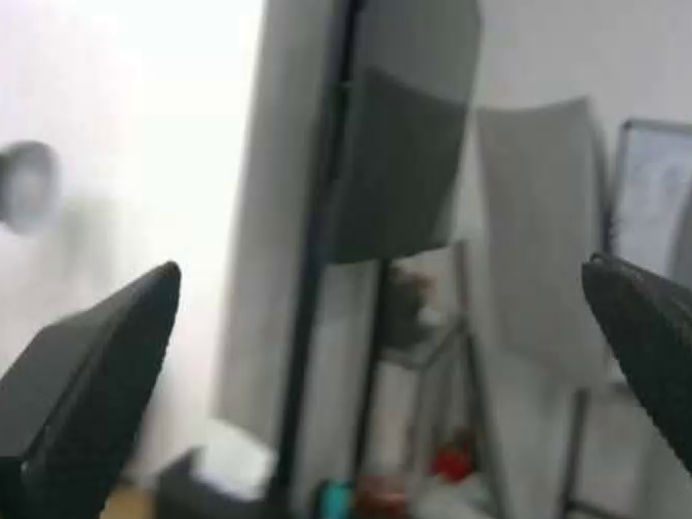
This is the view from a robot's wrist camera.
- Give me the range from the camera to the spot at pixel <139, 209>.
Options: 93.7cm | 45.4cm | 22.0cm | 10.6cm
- 93.7cm
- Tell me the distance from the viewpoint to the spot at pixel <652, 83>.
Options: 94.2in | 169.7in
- 94.2in
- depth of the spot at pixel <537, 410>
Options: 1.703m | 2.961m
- 2.961m
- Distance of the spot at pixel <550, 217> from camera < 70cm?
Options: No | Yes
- No
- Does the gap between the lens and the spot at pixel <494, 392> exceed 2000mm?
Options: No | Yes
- Yes
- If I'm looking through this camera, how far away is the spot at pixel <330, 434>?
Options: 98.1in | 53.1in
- 53.1in
